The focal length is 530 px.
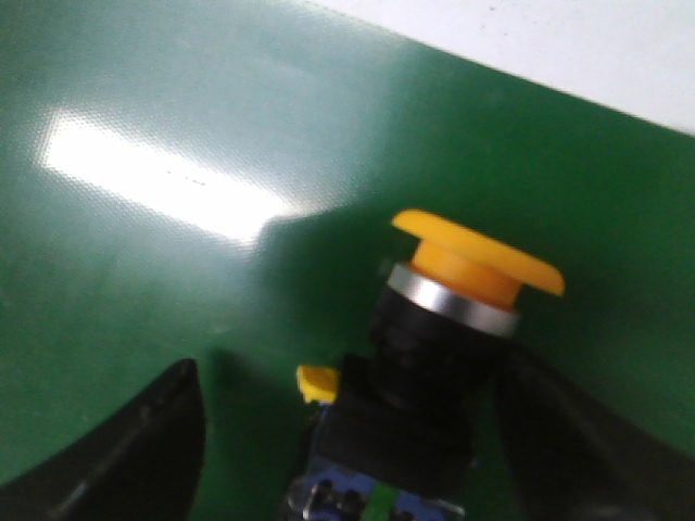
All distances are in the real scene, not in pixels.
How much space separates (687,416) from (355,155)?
107 mm

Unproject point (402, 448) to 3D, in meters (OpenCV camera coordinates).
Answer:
(0.011, 0.038, 0.102)

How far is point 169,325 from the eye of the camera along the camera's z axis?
5.32 inches

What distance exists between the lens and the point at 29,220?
0.441 feet

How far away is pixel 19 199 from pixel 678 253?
0.17m

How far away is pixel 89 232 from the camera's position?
135 millimetres

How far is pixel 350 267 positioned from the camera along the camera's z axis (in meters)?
0.14

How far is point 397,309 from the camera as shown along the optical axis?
0.11 metres

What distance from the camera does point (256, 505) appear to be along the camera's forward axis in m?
0.14

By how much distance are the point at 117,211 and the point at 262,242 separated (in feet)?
0.12

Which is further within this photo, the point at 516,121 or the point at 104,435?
the point at 516,121

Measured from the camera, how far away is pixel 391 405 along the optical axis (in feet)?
0.35

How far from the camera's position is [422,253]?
11.6 cm

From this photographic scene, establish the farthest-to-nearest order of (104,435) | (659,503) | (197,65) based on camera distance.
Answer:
1. (197,65)
2. (104,435)
3. (659,503)

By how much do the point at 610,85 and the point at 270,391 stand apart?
0.559 feet

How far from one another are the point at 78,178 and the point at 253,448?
0.08 meters

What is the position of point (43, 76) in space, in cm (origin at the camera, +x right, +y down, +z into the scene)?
(-7.4, -4.3, 13.4)

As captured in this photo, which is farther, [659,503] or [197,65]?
[197,65]

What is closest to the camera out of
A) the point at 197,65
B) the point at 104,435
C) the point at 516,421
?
the point at 104,435

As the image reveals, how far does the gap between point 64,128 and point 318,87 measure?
64 mm

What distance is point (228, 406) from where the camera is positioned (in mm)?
136

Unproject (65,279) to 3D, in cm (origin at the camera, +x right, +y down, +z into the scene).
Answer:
(-7.0, 0.8, 13.5)
